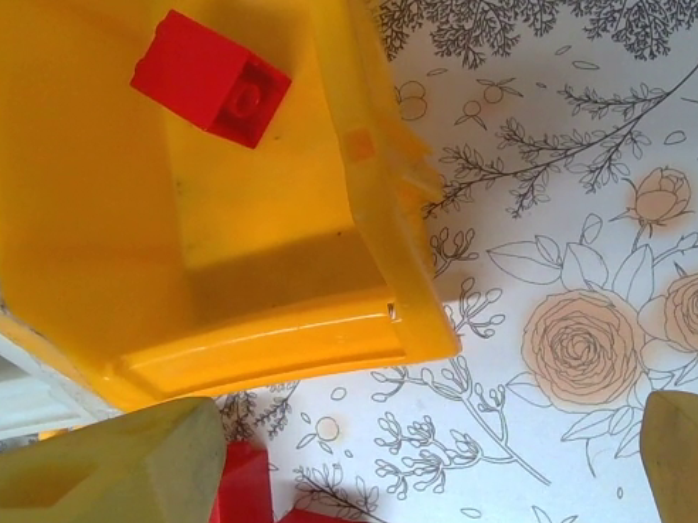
how to center the jaws on the red lego near (243, 508)? left or right, up or down, how much
(1) 0.064m right, 0.103m down
(2) 0.064m left, 0.103m up
(3) 0.064m left, 0.103m down
(4) 0.064m right, 0.103m up
Answer:
3
Along the approach axis only, how far from the fingertips to the red block near (192, 71)?
(1) 0.058m
(2) 0.125m
(3) 0.085m
Answer:
2
Are my fingertips within 0.081m of the orange bin near (163, 260)?
(1) Yes
(2) No
Answer:
2
How far left or right should I steer the arm to line up with the red block near (192, 71)?
(1) 0.081m right
(2) 0.081m left
Answer:
2
Work out whether, in its camera frame, the gripper shifts up or down to point straight at the red block near (192, 71).
(1) up
(2) down
Answer:
1
Question for the scene: gripper goes 0.031m ahead in its facing direction — is the red lego near (243, 508) still beyond it?
(1) Yes
(2) No
Answer:
1
